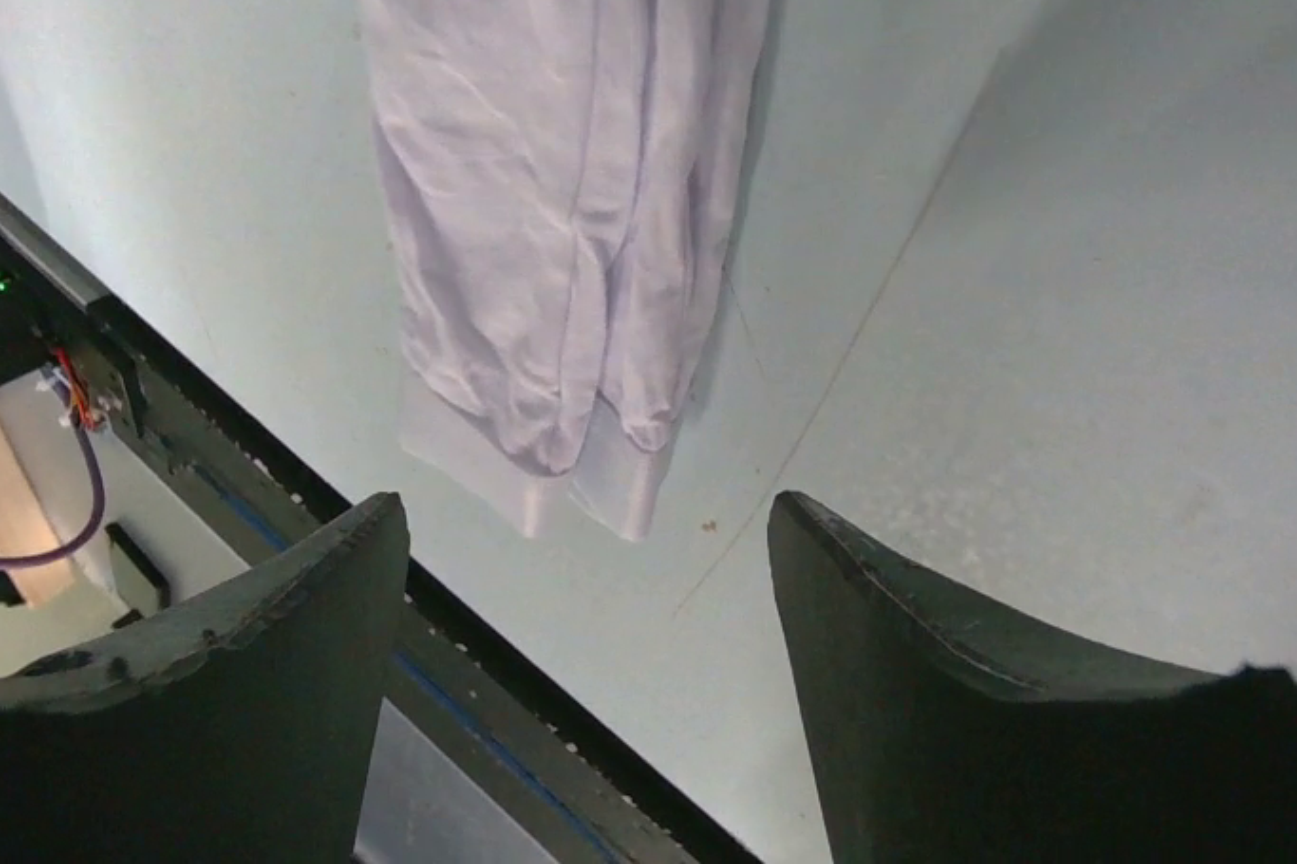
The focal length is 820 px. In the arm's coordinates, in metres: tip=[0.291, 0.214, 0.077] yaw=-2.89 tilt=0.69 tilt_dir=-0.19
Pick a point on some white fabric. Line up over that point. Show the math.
White fabric: at (564, 61)
Where the gripper would land: (752, 362)
Offset right in the image ≈ -0.035 m
Offset up in the image ≈ 0.065 m
Image right, in the arm's axes = (cos(yaw), sin(yaw)) = (cos(-2.89), sin(-2.89)) = (-0.969, -0.249)
Image up, in the arm's axes = (-sin(yaw), cos(yaw)) = (0.249, -0.969)
Move = offset right · image right + offset up · image up = -0.035 · (-0.969, -0.249) + 0.065 · (0.249, -0.969) = (0.050, -0.054) m
Goal = tip + move = (0.291, 0.214) + (0.050, -0.054) = (0.341, 0.160) m
Length of the move = √(0.050² + (-0.054)²) = 0.074 m
Lined up to begin with (within 0.02 m)? 0.074 ≥ 0.02, so no
